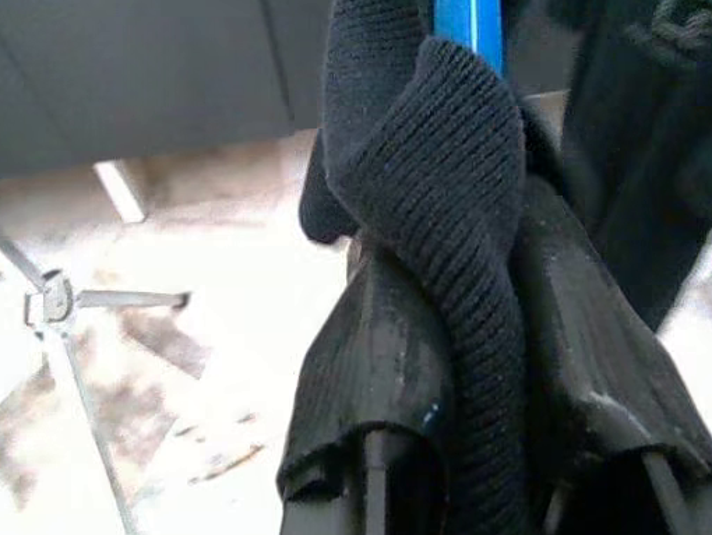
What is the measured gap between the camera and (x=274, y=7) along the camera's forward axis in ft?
2.683

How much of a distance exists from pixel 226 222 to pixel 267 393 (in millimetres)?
440

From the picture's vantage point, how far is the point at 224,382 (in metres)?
0.946

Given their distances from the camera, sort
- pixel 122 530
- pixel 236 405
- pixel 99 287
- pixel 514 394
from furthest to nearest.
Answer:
pixel 99 287 > pixel 236 405 > pixel 122 530 > pixel 514 394

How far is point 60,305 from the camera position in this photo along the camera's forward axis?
695 millimetres

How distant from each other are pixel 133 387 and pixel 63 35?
56.2 cm

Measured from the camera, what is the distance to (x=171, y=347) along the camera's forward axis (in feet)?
3.322

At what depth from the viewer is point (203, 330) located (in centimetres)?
102.8

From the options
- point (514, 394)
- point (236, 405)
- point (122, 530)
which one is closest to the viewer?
point (514, 394)

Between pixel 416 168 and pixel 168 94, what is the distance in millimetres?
940

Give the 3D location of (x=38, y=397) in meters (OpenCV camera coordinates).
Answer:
(-0.538, 0.220, 0.978)

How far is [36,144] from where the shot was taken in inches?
37.82

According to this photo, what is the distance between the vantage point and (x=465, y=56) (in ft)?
0.210

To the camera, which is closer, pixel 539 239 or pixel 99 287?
pixel 539 239

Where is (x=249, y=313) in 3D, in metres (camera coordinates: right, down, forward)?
(-0.194, 0.084, 1.037)

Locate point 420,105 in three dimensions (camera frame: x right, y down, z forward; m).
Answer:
(0.007, -0.018, 0.062)

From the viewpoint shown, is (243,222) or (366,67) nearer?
(366,67)

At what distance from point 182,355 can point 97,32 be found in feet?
1.740

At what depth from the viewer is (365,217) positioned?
6.3 cm

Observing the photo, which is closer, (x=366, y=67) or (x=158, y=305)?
(x=366, y=67)

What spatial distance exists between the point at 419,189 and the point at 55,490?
38.79 inches

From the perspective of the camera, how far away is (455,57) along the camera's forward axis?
2.52 inches

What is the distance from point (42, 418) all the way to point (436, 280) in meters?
1.064
